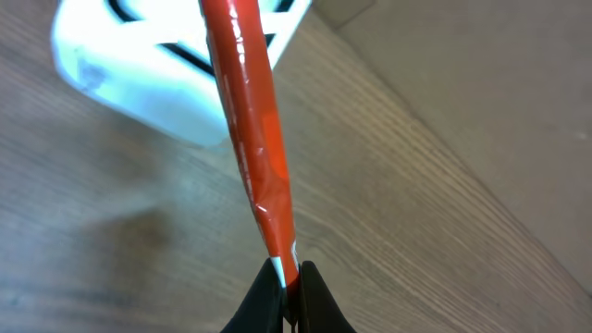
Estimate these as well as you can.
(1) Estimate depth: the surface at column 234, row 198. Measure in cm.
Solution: Approximately 21.3 cm.
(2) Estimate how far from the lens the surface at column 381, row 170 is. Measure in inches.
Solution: Approximately 11.1 in.
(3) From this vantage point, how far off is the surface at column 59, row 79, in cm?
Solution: Approximately 16.7 cm.
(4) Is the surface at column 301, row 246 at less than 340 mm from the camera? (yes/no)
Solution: Yes.
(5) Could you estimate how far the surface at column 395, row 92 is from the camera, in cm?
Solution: Approximately 29.7 cm.
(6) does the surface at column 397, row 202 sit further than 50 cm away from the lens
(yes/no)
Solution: No.
